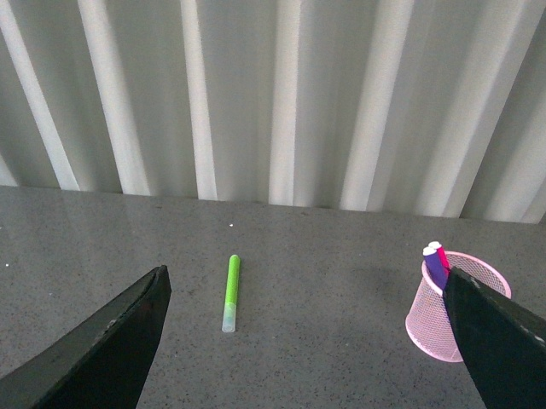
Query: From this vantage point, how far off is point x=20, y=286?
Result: The scene depth at point x=20, y=286 is 46.8 cm.
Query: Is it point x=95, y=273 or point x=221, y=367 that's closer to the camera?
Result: Of point x=95, y=273 and point x=221, y=367, the shallower in depth is point x=221, y=367.
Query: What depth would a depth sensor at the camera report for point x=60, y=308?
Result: From the viewpoint of this photo, point x=60, y=308 is 43.8 cm away.
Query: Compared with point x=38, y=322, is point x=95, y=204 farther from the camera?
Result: Yes
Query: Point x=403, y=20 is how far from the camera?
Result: The depth of point x=403, y=20 is 48.6 cm.
